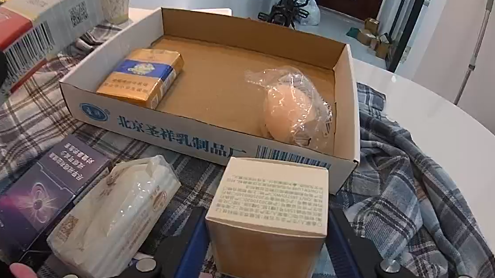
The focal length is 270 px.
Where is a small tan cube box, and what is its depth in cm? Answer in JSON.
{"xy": [266, 216], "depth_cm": 10.5}
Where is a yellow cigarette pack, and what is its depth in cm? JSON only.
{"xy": [146, 75], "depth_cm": 22.3}
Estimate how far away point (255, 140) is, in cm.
16.6
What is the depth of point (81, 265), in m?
0.09
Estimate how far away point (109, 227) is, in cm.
10.3
